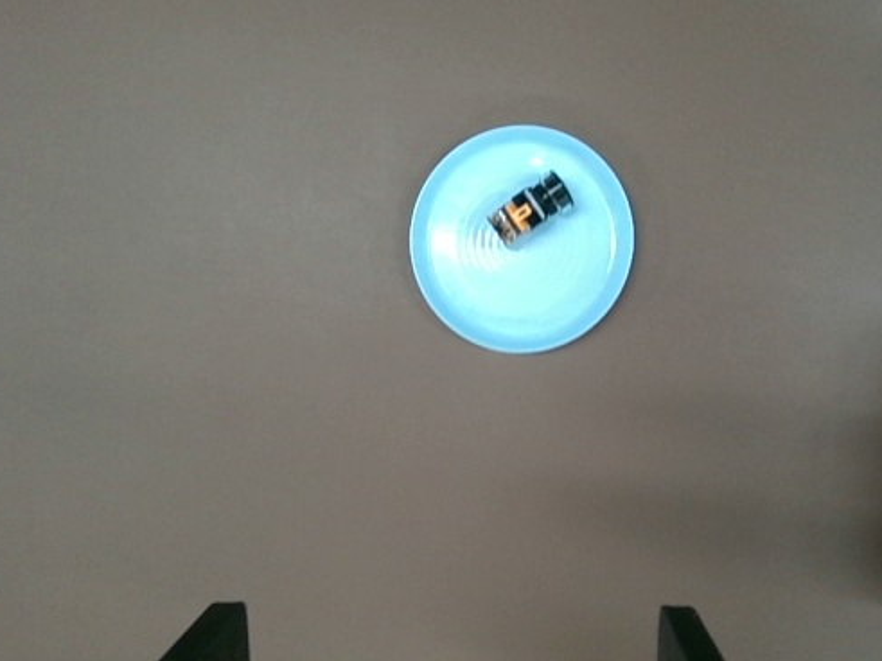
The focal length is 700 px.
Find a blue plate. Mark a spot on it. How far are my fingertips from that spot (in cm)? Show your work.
Where the fingertips would meet: pixel (454, 644), depth ~ 16.4 cm
Blue plate: pixel (525, 297), depth ~ 59.6 cm
Ahead = object depth - fingertip depth = 59.6 - 16.4 = 43.2 cm
Right of the fingertips ~ 3.4 cm
Down from the fingertips ~ -13.4 cm
Total distance = sqrt(ahead**2 + right**2 + down**2) = sqrt(43.2**2 + 3.4**2 + (-13.4)**2) = 45.4 cm
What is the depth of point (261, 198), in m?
0.608
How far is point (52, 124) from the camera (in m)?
0.615
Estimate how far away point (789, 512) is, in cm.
60.5
